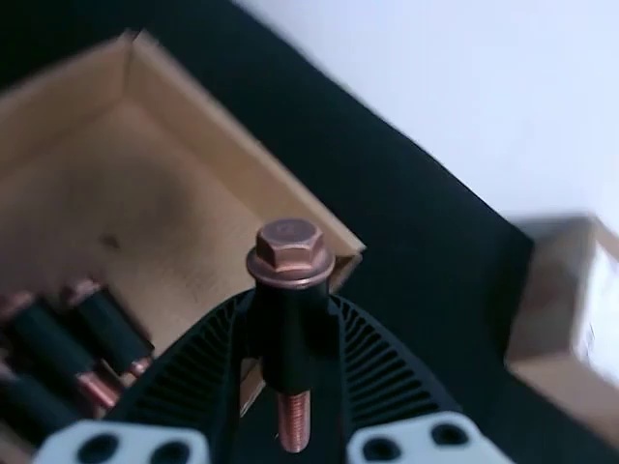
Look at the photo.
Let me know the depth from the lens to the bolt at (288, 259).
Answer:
about 4.2 inches
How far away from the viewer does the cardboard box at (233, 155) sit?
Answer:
about 9.4 inches
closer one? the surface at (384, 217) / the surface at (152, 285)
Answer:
the surface at (152, 285)
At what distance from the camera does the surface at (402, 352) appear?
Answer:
about 3.9 inches
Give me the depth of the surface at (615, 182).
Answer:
about 11.9 inches
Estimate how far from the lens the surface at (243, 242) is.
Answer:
about 9.9 inches
